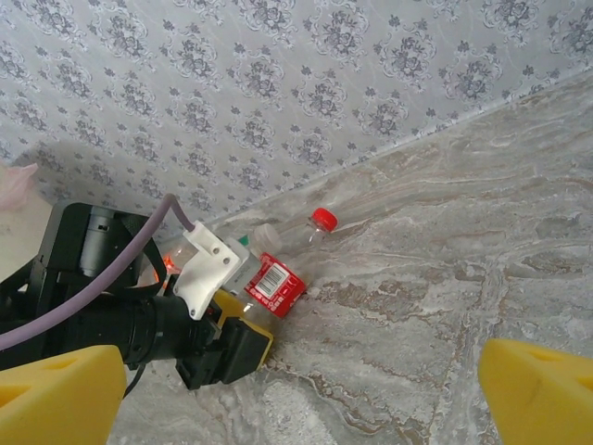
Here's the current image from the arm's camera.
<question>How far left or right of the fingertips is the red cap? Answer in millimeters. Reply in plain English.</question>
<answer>Roughly 29 millimetres right for the red cap.</answer>
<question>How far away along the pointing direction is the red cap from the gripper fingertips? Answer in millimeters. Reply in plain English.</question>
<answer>315 millimetres more.</answer>
